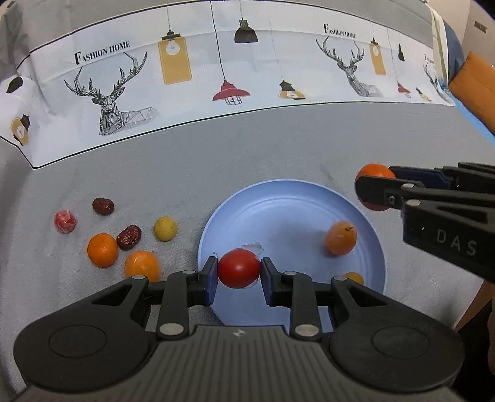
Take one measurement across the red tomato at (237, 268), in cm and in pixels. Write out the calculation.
Physical size: about 2.5 cm
Opposite edges: (227, 252), (248, 285)
Size in pixels = sqrt((248 - 227)^2 + (285 - 252)^2) = 39 px
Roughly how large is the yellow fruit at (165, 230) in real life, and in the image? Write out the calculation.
Physical size: about 2.7 cm
Opposite edges: (162, 216), (168, 240)
Size in pixels = sqrt((168 - 162)^2 + (240 - 216)^2) = 25 px
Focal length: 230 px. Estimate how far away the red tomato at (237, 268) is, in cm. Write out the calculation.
Depth = focal length * physical size / size in pixels = 230 * 2.5 / 39 = 14.7 cm
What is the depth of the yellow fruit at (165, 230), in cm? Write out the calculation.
Depth = focal length * physical size / size in pixels = 230 * 2.7 / 25 = 24.8 cm
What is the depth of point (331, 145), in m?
0.36
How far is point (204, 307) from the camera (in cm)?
20.5
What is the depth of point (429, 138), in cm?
42.3
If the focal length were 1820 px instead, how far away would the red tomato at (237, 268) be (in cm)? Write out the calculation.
Depth = focal length * physical size / size in pixels = 1820 * 2.5 / 39 = 116.7 cm
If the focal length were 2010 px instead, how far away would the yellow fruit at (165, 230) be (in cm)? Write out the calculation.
Depth = focal length * physical size / size in pixels = 2010 * 2.7 / 25 = 217.1 cm
